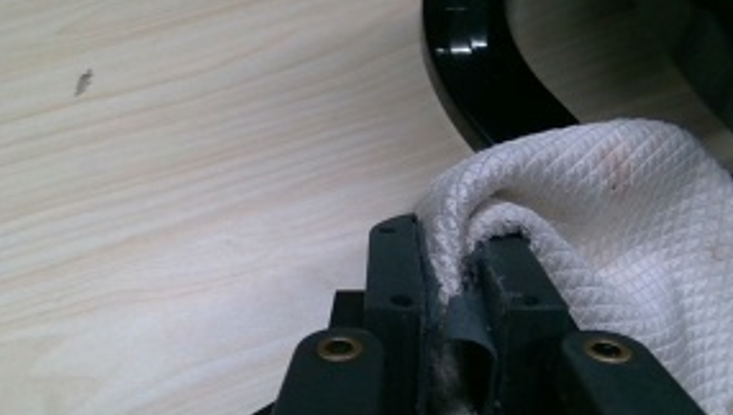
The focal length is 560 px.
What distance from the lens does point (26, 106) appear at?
258 millimetres

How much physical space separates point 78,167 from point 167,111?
44 mm

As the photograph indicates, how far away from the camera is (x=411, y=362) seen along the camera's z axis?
0.078m

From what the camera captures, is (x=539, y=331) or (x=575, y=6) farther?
(x=575, y=6)

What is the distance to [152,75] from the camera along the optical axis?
0.263 m

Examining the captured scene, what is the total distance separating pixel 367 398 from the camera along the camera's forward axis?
0.203 ft

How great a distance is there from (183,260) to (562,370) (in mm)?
172

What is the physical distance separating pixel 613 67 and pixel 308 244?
16.1cm

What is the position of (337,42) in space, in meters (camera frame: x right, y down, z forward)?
(-0.014, -0.078, 0.269)

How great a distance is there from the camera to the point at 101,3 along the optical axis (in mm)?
292

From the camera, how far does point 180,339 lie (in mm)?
197

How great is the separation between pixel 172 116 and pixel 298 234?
3.33 inches

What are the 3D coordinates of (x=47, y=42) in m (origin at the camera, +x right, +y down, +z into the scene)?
(-0.155, -0.080, 0.279)

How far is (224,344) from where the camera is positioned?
19.5 centimetres

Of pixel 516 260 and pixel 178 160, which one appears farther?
pixel 178 160

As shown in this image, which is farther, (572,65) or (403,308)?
(572,65)

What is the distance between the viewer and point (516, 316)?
0.076m

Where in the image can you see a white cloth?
(642, 236)
